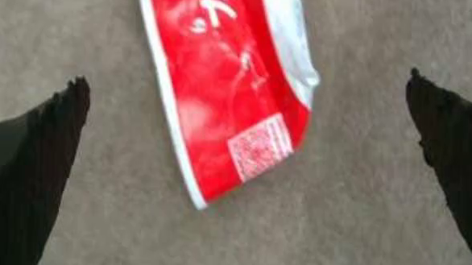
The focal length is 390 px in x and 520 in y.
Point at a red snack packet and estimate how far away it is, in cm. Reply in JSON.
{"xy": [218, 39], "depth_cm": 23.9}
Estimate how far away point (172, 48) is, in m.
0.238
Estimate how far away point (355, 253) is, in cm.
28.2
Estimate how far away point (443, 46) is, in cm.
31.1
